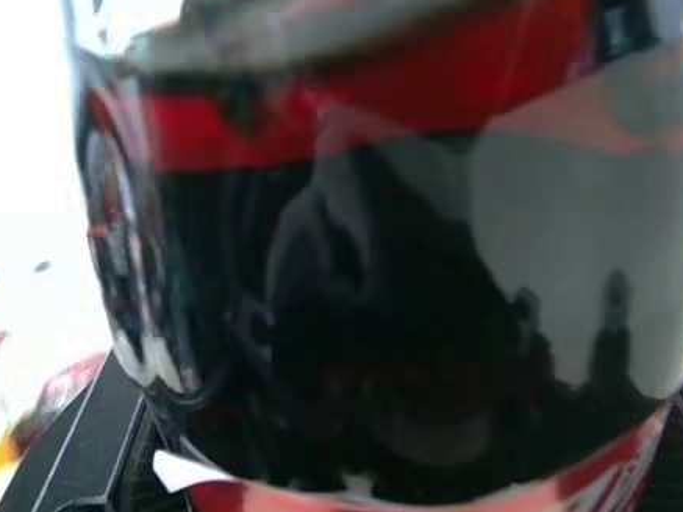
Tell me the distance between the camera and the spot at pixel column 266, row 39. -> 4.6 cm.
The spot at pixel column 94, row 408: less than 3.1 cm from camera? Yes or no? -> No.
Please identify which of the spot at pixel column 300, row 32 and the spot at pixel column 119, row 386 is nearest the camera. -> The spot at pixel column 300, row 32.
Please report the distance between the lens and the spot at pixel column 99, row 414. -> 6.4 cm.
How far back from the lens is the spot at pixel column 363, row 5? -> 4.5 cm.
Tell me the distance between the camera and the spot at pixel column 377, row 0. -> 4.5 cm.
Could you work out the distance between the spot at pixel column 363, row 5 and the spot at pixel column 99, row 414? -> 4.9 cm.
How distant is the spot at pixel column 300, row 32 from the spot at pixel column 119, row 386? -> 4.5 cm.
